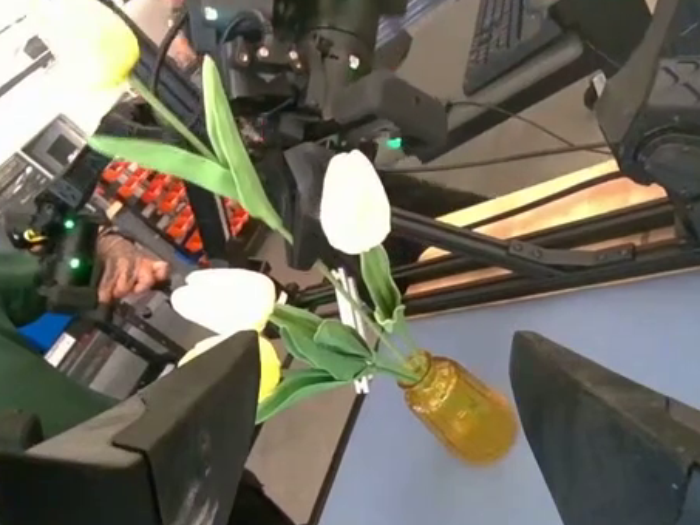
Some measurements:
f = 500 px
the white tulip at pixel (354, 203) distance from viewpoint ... 0.220 m
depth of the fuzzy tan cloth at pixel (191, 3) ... can't see any fuzzy tan cloth
